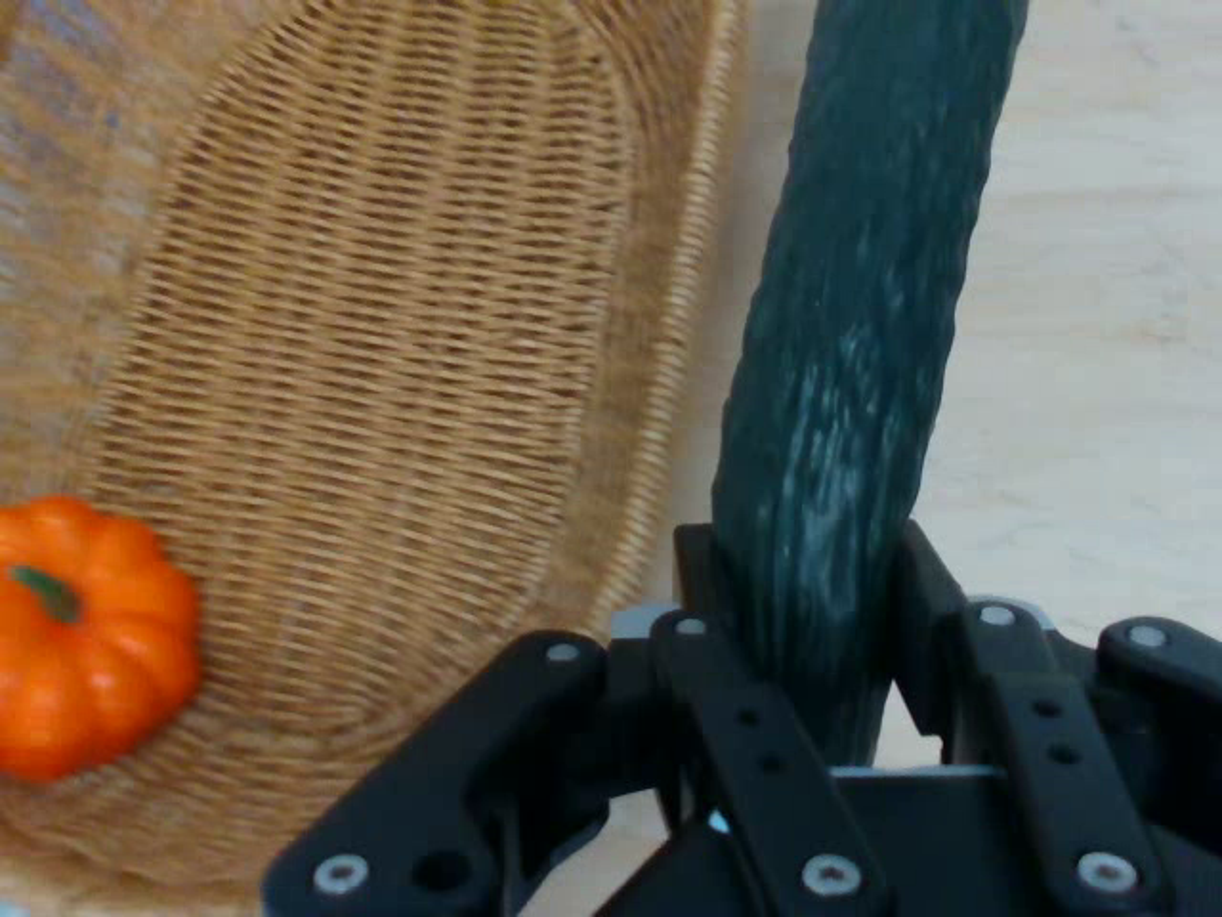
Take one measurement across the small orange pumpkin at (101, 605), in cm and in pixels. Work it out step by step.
True size ≈ 7.4 cm
Edges: (101, 512), (101, 765)
Size in the image = 765 - 512 = 253 px
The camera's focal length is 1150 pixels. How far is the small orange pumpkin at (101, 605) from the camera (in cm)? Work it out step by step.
Distance from the camera = focal length · true size / size in the image = 1150 · 7.4 / 253 = 33.6 cm
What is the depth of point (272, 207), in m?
0.404
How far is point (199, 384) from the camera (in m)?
0.394
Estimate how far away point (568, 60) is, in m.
0.391
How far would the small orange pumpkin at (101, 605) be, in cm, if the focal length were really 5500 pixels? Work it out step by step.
Distance from the camera = focal length · true size / size in the image = 5500 · 7.4 / 253 = 160.9 cm
